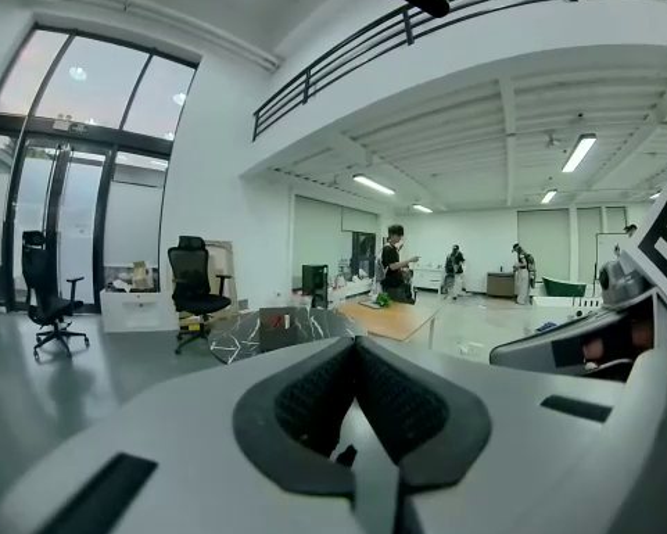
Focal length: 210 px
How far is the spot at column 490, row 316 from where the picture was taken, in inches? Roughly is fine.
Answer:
~151 inches
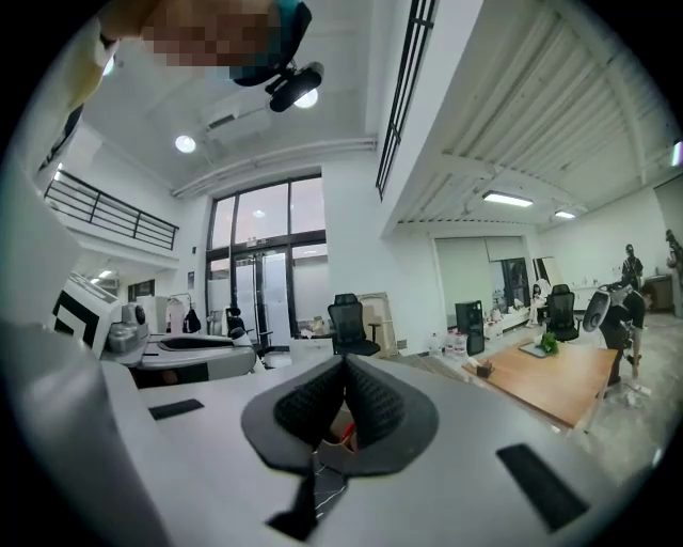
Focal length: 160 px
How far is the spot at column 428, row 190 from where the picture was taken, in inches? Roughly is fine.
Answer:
~89 inches
